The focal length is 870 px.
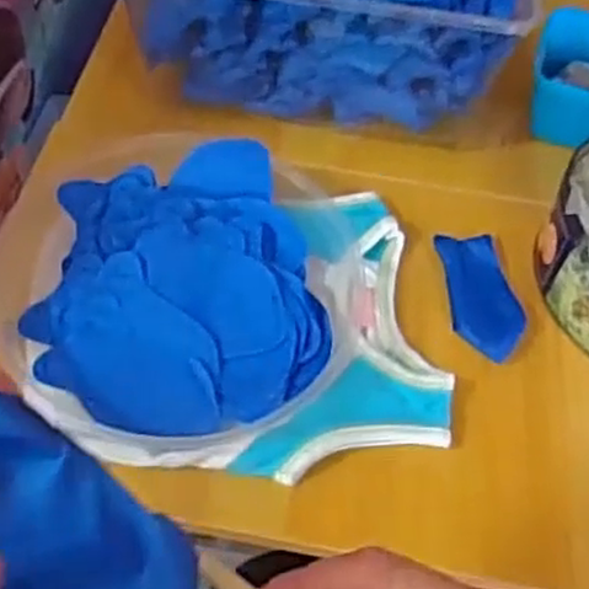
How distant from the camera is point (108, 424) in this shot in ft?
1.720

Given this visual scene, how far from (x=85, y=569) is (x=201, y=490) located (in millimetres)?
277

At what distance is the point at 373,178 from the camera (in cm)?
66.0

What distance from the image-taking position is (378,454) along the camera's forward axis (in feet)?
1.758

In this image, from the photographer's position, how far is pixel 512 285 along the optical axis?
0.615 m

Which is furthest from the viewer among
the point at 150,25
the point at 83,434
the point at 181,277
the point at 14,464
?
the point at 150,25

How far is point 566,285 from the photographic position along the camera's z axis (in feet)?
1.915

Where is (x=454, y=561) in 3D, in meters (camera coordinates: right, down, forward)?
(0.090, 0.149, 0.506)

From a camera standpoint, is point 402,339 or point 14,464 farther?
point 402,339

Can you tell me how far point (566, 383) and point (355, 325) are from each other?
0.140 meters

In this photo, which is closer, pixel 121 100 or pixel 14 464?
pixel 14 464

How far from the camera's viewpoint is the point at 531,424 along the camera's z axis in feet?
1.821

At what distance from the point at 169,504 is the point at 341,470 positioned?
0.343 ft

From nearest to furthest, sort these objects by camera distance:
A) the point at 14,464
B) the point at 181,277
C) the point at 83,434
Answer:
the point at 14,464 < the point at 83,434 < the point at 181,277

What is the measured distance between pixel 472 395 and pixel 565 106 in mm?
249

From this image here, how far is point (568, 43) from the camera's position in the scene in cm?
70.6

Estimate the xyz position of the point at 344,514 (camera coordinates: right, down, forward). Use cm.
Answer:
(2.9, 12.7, 51.7)

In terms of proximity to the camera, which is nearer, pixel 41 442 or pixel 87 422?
pixel 41 442

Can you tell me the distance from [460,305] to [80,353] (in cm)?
25.4

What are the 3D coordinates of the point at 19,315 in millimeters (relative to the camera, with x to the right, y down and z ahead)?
(-176, 13, 551)

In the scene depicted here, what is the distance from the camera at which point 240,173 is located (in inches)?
23.79

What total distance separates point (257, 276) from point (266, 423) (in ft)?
0.319

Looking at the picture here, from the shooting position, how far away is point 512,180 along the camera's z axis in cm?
66.9
